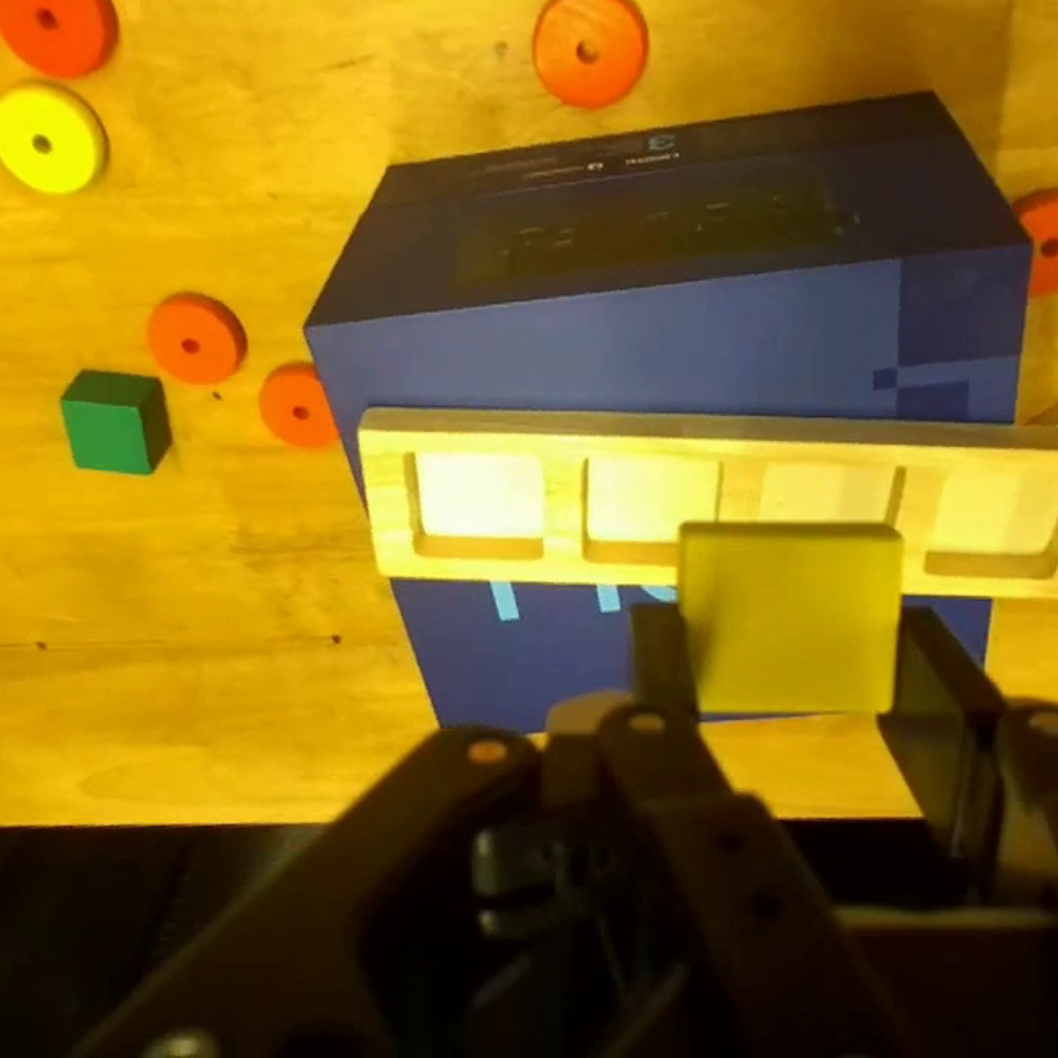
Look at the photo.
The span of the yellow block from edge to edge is 3 cm.
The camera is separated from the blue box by 29 cm.
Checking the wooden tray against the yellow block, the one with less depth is the yellow block.
